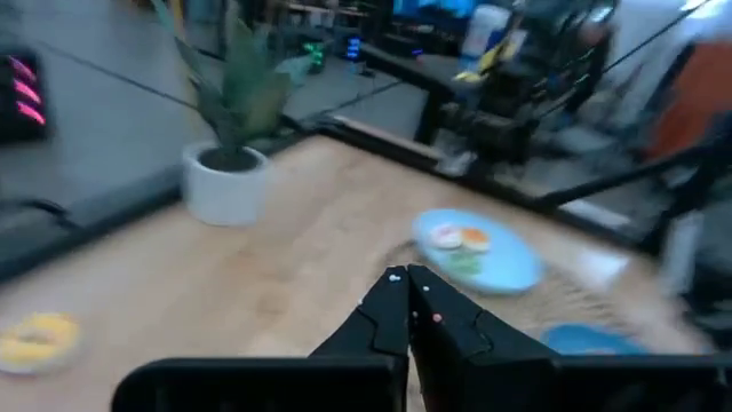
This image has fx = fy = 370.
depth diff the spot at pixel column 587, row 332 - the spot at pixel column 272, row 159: -9.8 inches
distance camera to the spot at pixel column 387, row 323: 2.7 inches
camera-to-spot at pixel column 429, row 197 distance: 27.4 inches
